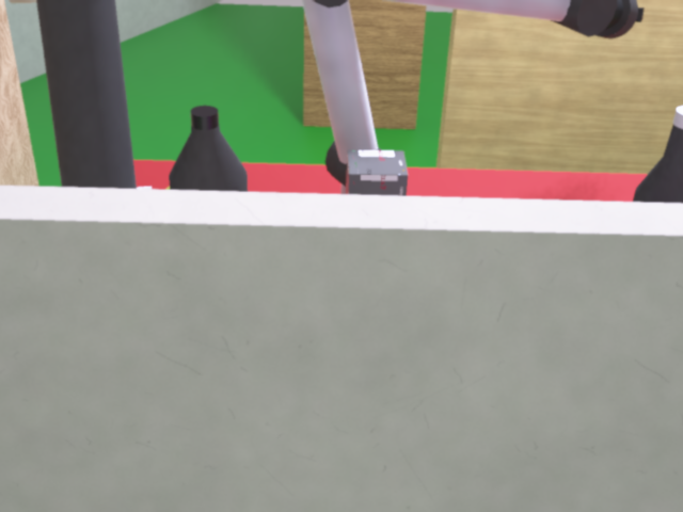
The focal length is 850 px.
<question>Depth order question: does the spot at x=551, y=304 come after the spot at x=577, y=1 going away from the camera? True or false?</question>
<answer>False</answer>
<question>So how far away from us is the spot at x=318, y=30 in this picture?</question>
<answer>108.8 centimetres</answer>
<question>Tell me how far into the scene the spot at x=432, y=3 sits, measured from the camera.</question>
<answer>111.6 centimetres</answer>
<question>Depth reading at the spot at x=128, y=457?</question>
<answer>31.2 centimetres</answer>
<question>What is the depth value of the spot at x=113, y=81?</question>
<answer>88.8 centimetres</answer>
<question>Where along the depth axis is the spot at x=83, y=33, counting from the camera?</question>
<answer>85.9 centimetres</answer>
